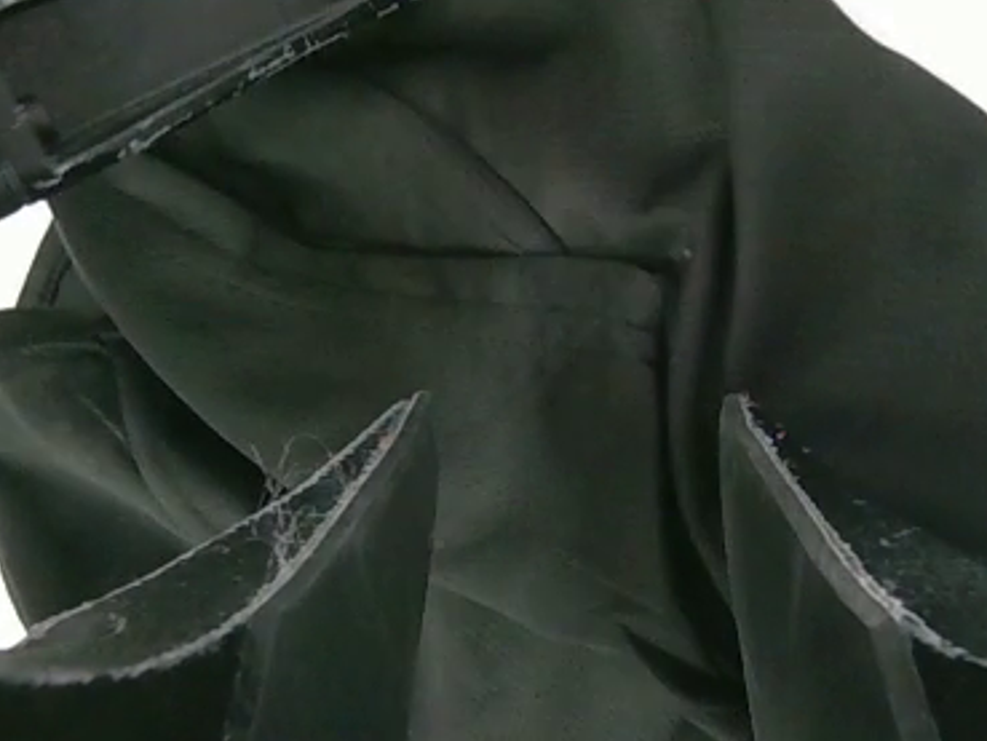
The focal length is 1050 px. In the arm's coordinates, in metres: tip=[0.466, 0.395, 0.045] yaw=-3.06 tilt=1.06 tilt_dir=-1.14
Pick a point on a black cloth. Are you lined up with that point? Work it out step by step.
Black cloth: at (621, 188)
Spot straight below the gripper: (639, 424)
Error right in the image: about -0.004 m
Error up in the image: about 0.038 m
Image right, in the arm's axes = (cos(yaw), sin(yaw)) = (cos(-3.06), sin(-3.06)) = (-0.997, -0.082)
Image up, in the arm's axes = (-sin(yaw), cos(yaw)) = (0.082, -0.997)
Move = error right * image right + error up * image up = -0.004 * (-0.997, -0.082) + 0.038 * (0.082, -0.997) = (0.007, -0.038) m
Goal = tip + move = (0.466, 0.395) + (0.007, -0.038) = (0.473, 0.357) m
Length of the move = sqrt(0.007^2 + (-0.038)^2) = 0.039 m
Lined up (within 0.02 m)? 0.039 >= 0.02, so no
